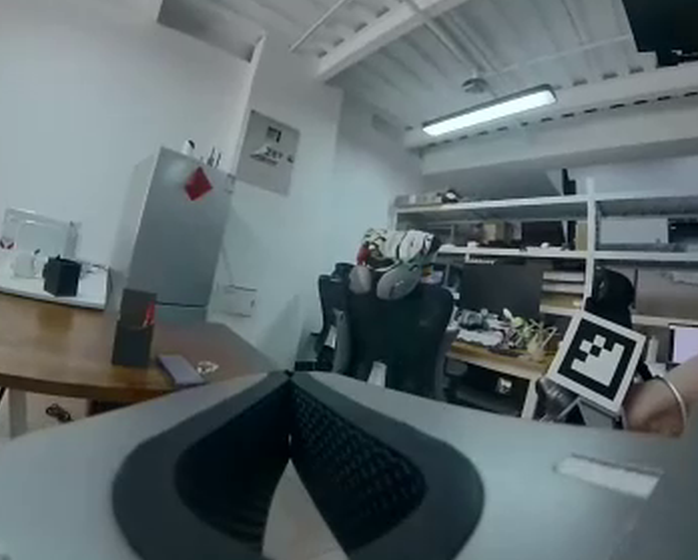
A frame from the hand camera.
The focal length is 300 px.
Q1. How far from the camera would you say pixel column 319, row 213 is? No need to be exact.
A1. around 2.6 m

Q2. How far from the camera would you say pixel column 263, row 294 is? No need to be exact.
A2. around 2.3 m

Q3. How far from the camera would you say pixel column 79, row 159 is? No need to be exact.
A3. around 1.4 m

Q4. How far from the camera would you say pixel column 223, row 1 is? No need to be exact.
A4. around 1.6 m

